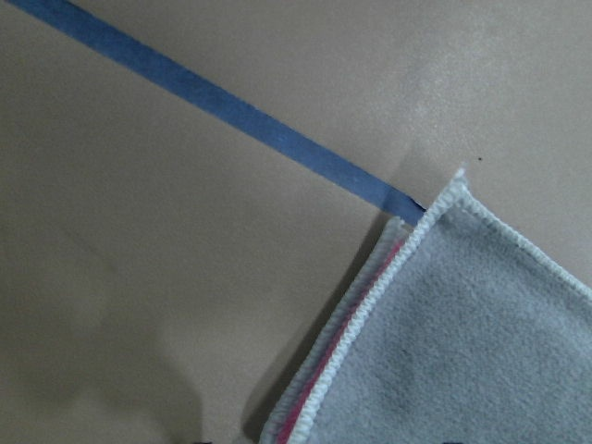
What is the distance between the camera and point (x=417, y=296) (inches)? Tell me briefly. It's roughly 6.6 inches from the lens.
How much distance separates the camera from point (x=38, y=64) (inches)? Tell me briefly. 5.4 inches from the camera.
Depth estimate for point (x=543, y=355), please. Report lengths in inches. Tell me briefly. Approximately 7.2 inches.
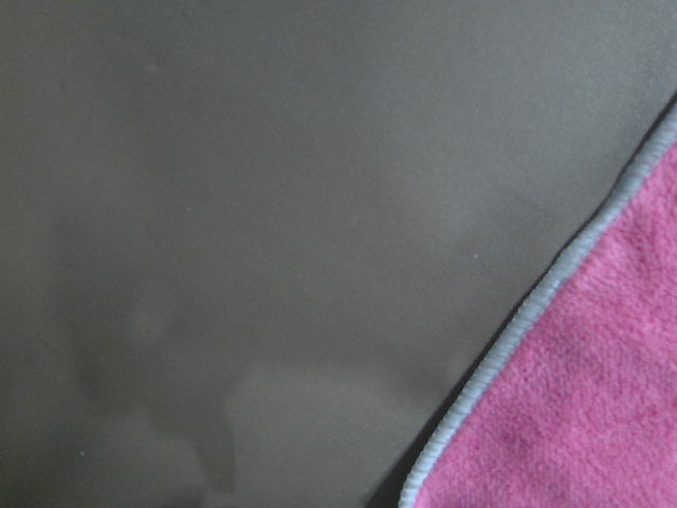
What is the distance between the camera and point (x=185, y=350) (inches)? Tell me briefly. It's roughly 6.1 inches from the lens.
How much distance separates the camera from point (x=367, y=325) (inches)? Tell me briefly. 6.0 inches from the camera.
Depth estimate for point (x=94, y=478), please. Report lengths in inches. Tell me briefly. Approximately 6.4 inches.
